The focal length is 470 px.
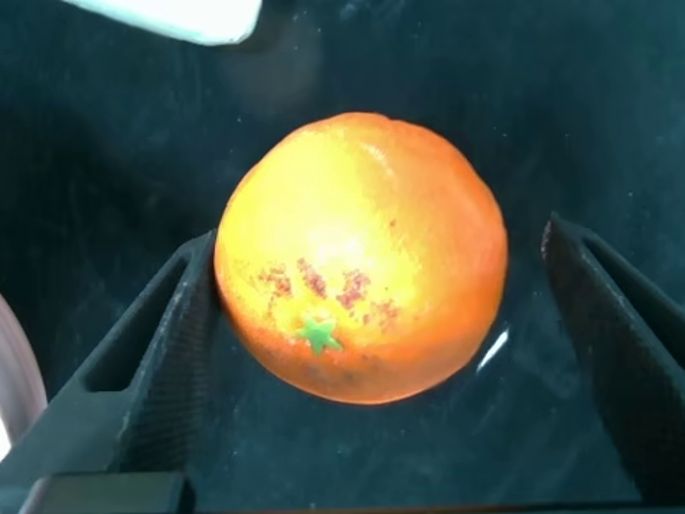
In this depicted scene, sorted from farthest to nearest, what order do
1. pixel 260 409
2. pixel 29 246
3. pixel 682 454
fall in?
pixel 260 409 → pixel 29 246 → pixel 682 454

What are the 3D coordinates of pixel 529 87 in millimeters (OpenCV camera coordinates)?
(70, -63, 172)

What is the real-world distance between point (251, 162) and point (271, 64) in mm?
32

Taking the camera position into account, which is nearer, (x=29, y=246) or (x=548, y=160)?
(x=29, y=246)

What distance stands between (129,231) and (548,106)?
15.5 cm

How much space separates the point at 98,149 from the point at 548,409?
7.58 inches

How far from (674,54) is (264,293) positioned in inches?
7.94

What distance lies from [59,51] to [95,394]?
109 mm

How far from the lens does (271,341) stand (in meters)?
0.085

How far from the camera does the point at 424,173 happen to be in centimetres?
8.4

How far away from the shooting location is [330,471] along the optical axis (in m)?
0.171

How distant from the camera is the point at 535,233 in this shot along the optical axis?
180 millimetres

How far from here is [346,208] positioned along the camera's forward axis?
3.10 inches

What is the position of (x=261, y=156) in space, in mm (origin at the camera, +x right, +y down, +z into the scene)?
(-26, -32, 151)

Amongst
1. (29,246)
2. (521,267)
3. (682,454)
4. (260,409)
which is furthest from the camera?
(521,267)

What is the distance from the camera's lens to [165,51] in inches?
5.51

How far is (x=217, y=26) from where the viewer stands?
0.129 metres

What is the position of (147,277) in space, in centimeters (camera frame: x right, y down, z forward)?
(-6.1, 0.7, 14.6)

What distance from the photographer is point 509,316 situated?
0.598ft

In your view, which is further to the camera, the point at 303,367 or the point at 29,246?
the point at 29,246

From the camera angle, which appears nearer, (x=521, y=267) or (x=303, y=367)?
(x=303, y=367)

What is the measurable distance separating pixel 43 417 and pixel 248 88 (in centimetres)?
11.1

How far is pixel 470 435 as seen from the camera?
0.605ft
